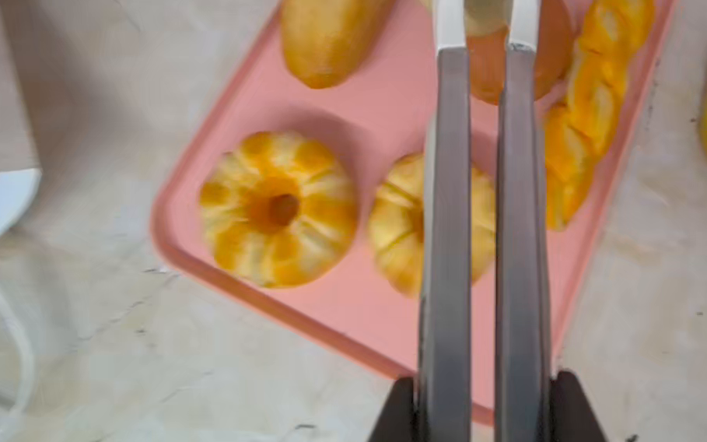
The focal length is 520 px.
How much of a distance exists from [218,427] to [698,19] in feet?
1.430

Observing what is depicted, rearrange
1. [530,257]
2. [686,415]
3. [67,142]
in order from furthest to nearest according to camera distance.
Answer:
[67,142]
[686,415]
[530,257]

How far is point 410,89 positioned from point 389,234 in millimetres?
110

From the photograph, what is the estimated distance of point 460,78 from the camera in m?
0.107

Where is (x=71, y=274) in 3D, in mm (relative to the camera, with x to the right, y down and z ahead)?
(-163, 25, 376)

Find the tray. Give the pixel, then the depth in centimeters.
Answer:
(370,120), 36.9 centimeters

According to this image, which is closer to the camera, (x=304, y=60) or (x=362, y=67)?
(x=304, y=60)

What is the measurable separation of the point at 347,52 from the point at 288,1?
0.160ft

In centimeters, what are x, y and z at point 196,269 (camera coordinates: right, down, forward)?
(-9.1, 2.4, 36.3)

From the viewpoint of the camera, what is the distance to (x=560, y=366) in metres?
0.344

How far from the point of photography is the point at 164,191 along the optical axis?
1.203 ft

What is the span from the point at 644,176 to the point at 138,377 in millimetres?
349

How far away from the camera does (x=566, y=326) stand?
343 mm

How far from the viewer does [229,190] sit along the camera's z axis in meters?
0.325

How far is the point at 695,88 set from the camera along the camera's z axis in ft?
1.163

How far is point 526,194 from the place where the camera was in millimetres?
102

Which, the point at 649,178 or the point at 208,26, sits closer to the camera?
the point at 649,178

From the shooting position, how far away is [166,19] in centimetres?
39.1
